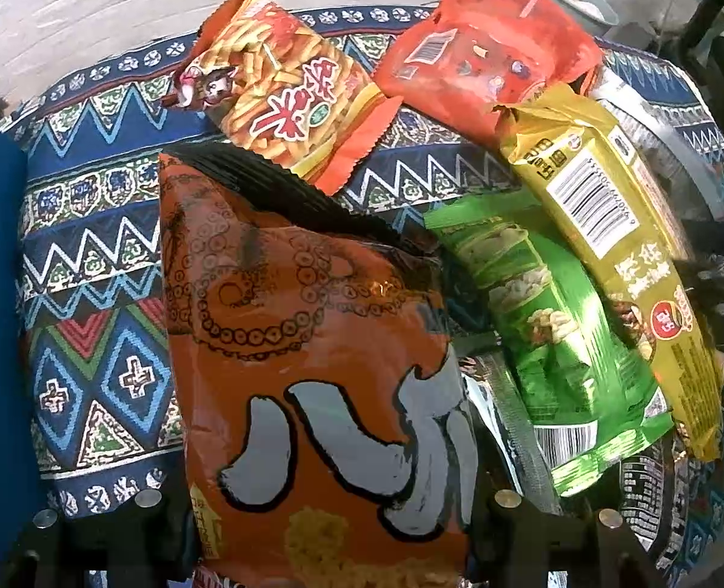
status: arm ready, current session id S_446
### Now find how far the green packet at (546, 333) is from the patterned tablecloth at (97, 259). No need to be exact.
Approx. 7 inches

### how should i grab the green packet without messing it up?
pinch it gently by a sealed edge so you don't crush what's inside or pop the bag.

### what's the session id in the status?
the session id is S_446.

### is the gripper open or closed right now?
it looks open, with the two jaws spread wide apart.

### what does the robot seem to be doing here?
it seems to be reaching in to pick up one of the packets spread on the cloth.

